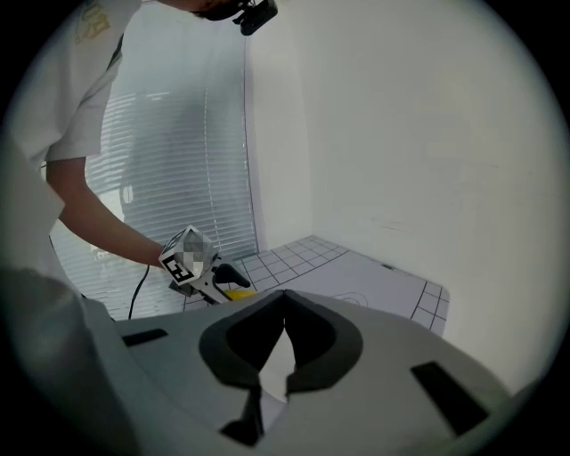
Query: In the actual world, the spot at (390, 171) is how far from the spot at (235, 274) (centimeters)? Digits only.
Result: 51.4
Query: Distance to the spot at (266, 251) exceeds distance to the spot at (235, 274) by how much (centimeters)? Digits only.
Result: 26.4
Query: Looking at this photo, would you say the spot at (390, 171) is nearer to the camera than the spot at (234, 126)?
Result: yes
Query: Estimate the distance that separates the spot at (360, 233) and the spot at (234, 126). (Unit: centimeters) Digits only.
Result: 62.3
